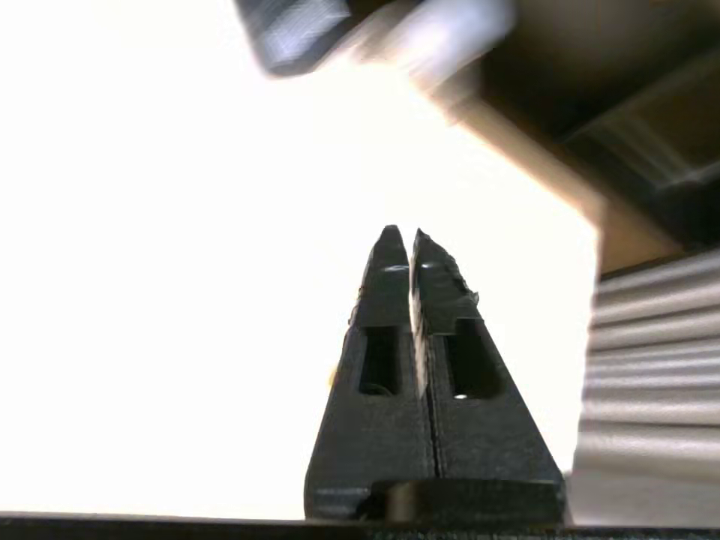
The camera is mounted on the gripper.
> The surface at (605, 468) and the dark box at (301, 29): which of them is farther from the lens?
Farther: the surface at (605, 468)
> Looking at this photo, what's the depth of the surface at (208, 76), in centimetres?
34.0 centimetres or so.
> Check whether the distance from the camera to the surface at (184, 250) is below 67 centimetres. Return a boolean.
True
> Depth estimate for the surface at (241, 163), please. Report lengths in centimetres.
Close to 33.9 centimetres.
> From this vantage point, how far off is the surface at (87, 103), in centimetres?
I'd estimate 29.7 centimetres.
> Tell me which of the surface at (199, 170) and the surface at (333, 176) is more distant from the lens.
Farther: the surface at (333, 176)
